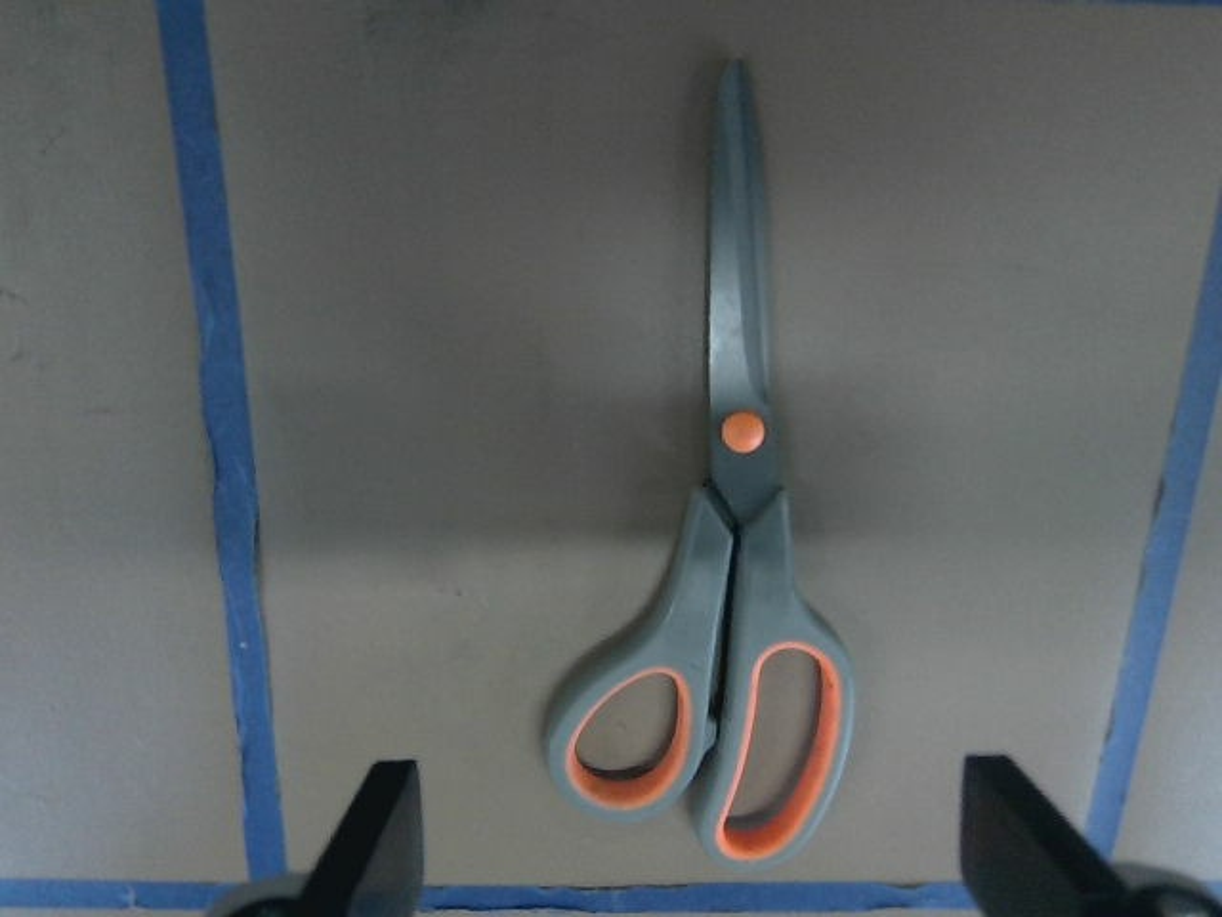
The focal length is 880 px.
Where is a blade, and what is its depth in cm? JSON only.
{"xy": [749, 478], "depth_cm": 21.4}
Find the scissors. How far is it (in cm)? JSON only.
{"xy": [732, 612], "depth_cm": 22.5}
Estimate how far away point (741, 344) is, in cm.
20.6
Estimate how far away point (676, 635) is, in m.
0.223
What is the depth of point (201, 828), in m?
0.242
